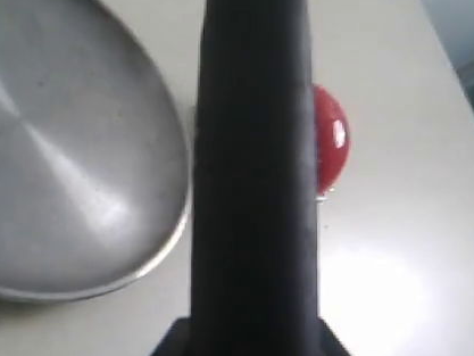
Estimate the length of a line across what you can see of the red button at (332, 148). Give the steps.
Actual size ≈ 6.2 cm
Edge pixels: (331, 95), (334, 184)
Size in pixels = √((334 − 331)² + (184 − 95)²) = 89 px
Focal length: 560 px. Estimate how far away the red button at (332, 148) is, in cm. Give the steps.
Distance from the camera = focal length × actual size / size in pixels = 560 × 6.2 / 89 = 39.0 cm
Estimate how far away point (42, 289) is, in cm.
24.9
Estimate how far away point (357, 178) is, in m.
0.55
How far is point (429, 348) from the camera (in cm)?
50.3
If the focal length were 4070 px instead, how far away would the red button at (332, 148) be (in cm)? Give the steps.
Distance from the camera = focal length × actual size / size in pixels = 4070 × 6.2 / 89 = 283.5 cm
